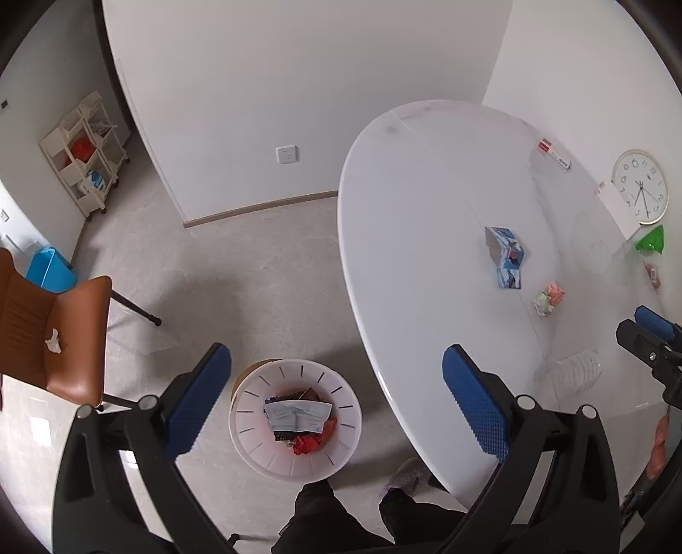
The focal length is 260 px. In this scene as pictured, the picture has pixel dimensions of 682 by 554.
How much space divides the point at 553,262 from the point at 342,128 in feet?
3.42

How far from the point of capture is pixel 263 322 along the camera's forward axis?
1079mm

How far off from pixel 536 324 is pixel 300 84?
108.1 centimetres

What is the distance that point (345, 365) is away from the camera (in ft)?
3.31

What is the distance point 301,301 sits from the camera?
1.14 metres

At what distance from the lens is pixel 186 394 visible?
0.07 m

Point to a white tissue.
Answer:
(53, 341)

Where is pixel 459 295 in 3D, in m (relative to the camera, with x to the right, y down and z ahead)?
(0.163, 0.025, 0.324)

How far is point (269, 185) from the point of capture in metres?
1.27

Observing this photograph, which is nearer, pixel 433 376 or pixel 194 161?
pixel 433 376

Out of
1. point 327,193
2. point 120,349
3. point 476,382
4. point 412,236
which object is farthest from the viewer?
point 327,193

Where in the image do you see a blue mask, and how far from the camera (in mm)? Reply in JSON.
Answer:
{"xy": [296, 415], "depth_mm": 587}

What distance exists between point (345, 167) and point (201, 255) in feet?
3.50

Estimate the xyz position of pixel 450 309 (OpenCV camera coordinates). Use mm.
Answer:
(146, 41, 314)

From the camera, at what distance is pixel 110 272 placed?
3.772 feet

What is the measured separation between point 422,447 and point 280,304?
957mm

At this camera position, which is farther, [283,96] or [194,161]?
[194,161]

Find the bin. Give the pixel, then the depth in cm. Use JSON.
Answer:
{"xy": [341, 443], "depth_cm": 48.5}

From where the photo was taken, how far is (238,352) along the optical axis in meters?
1.01

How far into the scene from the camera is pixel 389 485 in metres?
0.73
